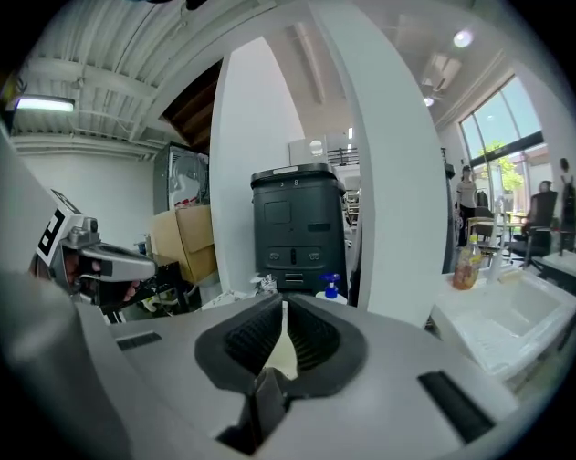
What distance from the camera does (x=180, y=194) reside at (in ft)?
4.128

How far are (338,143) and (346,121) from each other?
0.944m

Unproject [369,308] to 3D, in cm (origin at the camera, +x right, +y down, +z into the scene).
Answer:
(23.2, 22.4, 33.1)

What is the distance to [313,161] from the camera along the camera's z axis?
1808 mm

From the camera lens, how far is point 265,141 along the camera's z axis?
126.8 centimetres

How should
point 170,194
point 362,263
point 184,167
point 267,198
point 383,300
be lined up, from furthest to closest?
1. point 184,167
2. point 170,194
3. point 267,198
4. point 362,263
5. point 383,300

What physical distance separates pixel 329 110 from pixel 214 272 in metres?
5.530

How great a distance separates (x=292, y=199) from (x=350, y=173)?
5.330 metres

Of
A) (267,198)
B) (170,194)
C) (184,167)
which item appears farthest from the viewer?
(184,167)

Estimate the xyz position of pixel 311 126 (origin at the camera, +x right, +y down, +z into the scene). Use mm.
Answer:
(837, -3635, 4124)

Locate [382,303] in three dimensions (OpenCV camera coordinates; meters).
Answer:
(0.263, 0.207, 0.317)

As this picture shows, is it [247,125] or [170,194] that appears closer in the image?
[247,125]

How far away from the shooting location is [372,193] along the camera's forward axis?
31.2 cm

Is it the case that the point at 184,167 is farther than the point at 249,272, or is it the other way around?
the point at 184,167

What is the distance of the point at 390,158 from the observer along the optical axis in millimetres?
269

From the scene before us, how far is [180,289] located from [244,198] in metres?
0.762

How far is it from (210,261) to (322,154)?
6.087ft

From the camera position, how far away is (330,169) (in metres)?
0.642

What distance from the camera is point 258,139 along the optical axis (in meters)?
1.154

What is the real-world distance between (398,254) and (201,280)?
100.6 centimetres

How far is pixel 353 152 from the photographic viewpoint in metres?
4.757

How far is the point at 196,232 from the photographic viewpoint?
2.409 ft

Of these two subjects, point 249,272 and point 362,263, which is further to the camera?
point 249,272
